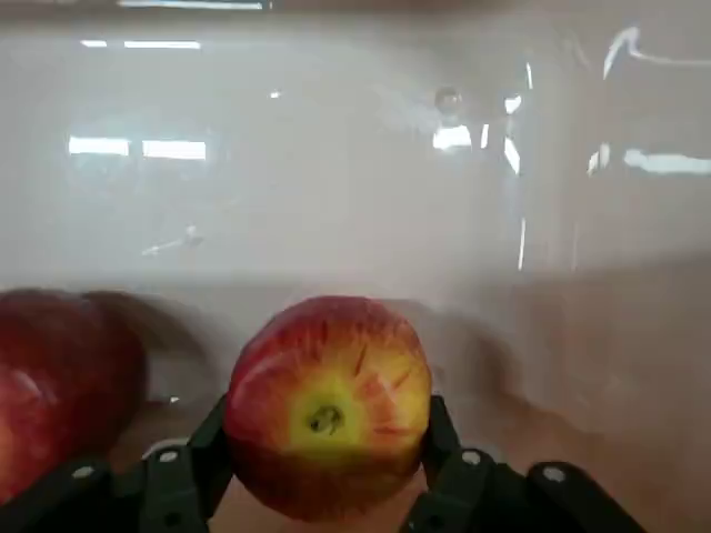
shallower of the point at 220,514 and the point at 501,494 - the point at 501,494
true distance the point at 220,514 to the point at 300,235 - 13cm
3D distance between the point at 616,509 and the point at 501,494 - 2cm
the point at 677,118 distance from viewpoint - 17cm
straight-line distance the point at 422,88 to the point at 677,118 - 10cm
the point at 616,509 z distance from camera - 9cm
